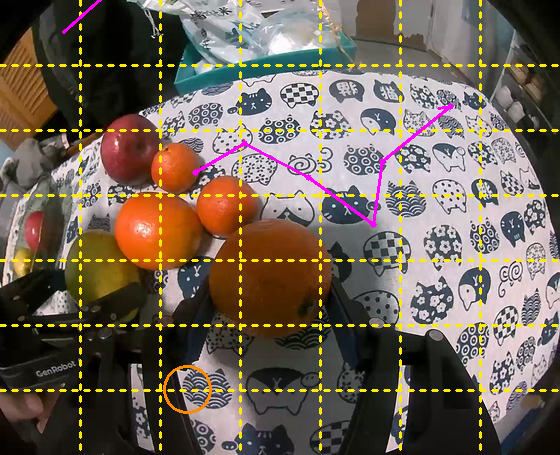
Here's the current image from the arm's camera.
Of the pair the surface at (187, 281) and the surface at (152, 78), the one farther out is the surface at (152, 78).
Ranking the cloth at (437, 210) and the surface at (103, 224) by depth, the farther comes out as the surface at (103, 224).
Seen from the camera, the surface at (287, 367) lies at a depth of 122 mm.
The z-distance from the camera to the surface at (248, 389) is 116 mm.
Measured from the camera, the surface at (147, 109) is 233 mm away.
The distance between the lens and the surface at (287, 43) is 305 mm.
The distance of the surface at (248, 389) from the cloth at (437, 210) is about 205 mm.
